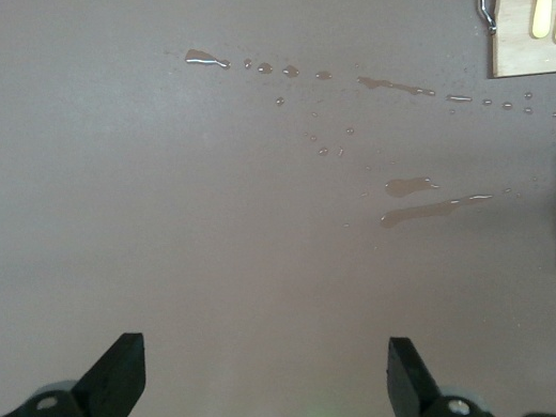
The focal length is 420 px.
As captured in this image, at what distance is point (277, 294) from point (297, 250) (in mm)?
80

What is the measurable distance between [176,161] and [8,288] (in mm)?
353

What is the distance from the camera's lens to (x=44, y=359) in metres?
0.71

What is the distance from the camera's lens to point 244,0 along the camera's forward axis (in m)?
0.57

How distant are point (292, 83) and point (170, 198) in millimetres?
249

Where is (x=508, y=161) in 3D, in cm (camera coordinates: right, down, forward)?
(33.9, -6.8, 59.3)

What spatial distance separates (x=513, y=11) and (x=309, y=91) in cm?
29.2

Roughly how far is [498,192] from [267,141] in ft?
1.16

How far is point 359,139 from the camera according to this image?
0.60 meters

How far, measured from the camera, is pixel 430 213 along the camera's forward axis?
2.023 ft

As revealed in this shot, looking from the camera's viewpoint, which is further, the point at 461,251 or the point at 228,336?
the point at 228,336

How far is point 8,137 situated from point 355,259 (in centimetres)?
55.6

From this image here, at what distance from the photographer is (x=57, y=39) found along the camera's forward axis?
59.4 centimetres

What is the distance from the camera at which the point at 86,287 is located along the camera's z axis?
67.5 cm

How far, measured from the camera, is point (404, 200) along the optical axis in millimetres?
615

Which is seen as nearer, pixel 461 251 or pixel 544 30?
pixel 544 30

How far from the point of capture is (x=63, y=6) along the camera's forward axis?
584 millimetres

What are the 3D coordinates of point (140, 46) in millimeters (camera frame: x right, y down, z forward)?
(-195, -230, 590)

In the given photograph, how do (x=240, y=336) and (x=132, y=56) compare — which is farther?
(x=240, y=336)

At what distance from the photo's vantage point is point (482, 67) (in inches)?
22.30

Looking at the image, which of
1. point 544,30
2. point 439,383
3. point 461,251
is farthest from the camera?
point 439,383

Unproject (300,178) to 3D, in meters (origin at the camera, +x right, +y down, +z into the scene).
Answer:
(0.035, -0.045, 0.617)

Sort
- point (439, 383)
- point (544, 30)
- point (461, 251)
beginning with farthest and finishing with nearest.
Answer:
point (439, 383)
point (461, 251)
point (544, 30)
